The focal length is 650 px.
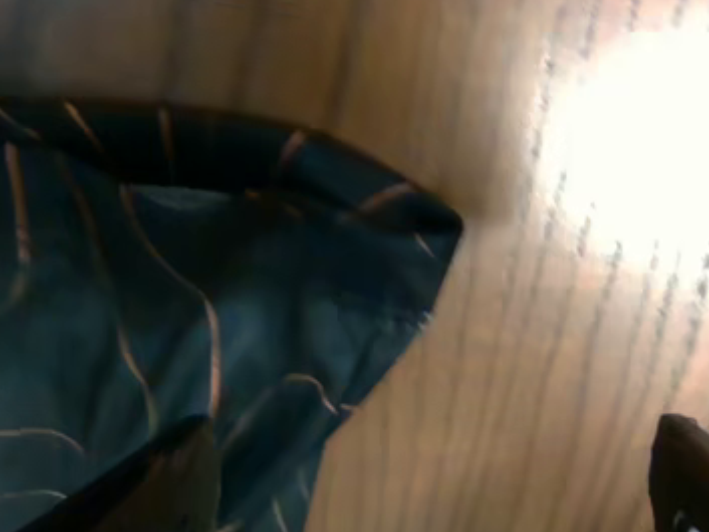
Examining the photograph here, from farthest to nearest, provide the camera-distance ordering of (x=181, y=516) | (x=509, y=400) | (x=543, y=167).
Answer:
1. (x=509, y=400)
2. (x=543, y=167)
3. (x=181, y=516)

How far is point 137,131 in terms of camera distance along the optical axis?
118mm

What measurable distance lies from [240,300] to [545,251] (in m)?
0.06

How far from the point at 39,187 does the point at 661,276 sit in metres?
0.12

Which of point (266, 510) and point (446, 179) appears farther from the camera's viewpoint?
point (266, 510)

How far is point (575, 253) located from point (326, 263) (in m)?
0.05

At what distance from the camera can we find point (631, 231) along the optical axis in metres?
0.12

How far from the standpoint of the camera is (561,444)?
0.507ft

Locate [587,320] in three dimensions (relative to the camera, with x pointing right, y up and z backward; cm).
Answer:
(5.0, -1.2, -13.6)

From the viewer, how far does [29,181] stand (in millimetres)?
119

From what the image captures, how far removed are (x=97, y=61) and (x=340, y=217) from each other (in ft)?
0.16

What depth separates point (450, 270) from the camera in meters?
0.13

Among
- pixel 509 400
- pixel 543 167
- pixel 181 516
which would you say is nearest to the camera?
pixel 181 516

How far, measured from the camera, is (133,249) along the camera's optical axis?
12.6 centimetres

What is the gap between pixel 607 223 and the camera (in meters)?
0.12

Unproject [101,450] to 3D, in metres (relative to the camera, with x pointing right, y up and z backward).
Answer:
(-0.053, -0.039, -0.147)

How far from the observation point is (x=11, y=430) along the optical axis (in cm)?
14.3

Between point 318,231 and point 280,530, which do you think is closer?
point 318,231

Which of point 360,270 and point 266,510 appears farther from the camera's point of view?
point 266,510

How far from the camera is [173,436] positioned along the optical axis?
87 mm

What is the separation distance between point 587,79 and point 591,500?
109 mm

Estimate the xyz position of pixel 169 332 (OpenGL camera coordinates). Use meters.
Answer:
(-0.035, -0.013, -0.131)

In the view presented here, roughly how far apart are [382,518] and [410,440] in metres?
0.03
